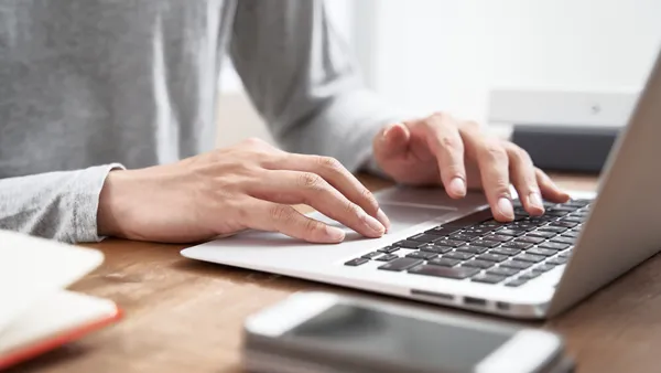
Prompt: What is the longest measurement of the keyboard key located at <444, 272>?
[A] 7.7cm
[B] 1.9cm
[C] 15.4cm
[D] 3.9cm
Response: [D] 3.9cm

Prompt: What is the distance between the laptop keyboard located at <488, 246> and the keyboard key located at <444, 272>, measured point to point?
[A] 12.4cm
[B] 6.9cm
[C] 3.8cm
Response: [B] 6.9cm

